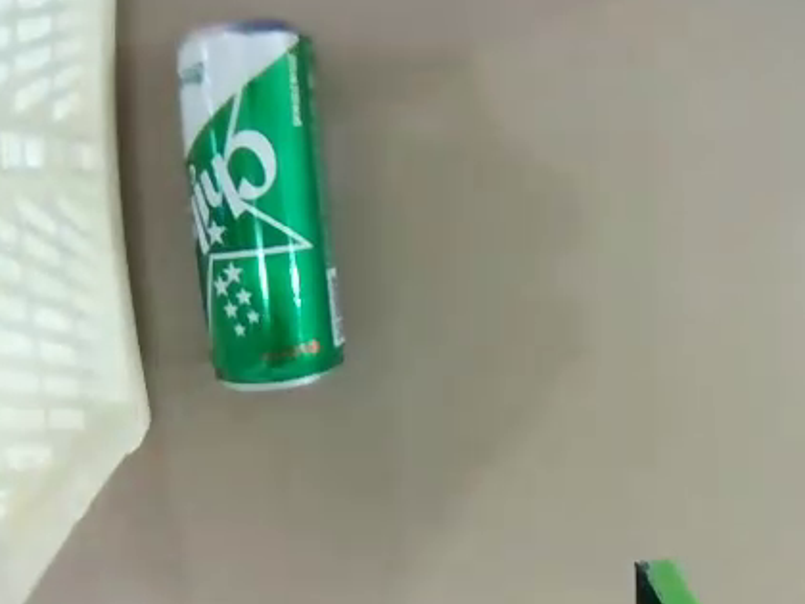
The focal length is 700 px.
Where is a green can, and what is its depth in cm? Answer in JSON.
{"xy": [259, 206], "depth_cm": 23.2}
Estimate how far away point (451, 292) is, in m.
0.298
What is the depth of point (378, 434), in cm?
31.3
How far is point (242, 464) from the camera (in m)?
0.310
